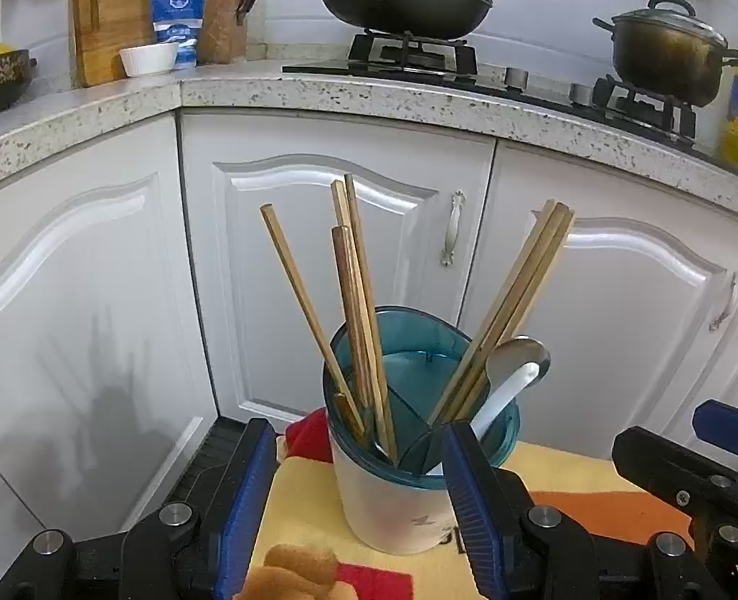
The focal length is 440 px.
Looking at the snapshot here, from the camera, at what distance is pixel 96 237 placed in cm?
47.4

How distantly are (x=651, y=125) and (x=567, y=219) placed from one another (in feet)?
1.91

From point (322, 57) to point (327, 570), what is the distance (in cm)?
109.2

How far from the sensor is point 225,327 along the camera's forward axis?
77.9 cm

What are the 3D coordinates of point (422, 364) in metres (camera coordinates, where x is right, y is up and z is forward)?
(0.038, -0.045, 0.308)

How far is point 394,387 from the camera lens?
0.30 metres

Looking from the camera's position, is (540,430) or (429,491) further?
(540,430)

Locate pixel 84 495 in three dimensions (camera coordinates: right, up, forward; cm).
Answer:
(-40.9, -27.5, 49.4)

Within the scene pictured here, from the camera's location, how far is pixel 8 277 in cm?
34.3

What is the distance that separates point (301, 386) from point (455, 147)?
514mm

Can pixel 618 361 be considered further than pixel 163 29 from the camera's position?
No

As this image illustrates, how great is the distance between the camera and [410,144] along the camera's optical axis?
0.53 meters

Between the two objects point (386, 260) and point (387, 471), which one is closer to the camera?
point (387, 471)

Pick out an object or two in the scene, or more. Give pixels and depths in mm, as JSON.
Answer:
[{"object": "metal spoon", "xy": [521, 354], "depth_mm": 250}, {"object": "speckled counter", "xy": [335, 96], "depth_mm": 498}, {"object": "white ceramic spoon", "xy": [496, 408], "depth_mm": 260}, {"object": "teal insert", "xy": [396, 472], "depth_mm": 217}]

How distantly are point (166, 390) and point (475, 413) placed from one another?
1.995 feet

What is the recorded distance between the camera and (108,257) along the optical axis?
507 millimetres

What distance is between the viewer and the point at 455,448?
0.337 ft

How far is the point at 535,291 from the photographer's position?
0.26m
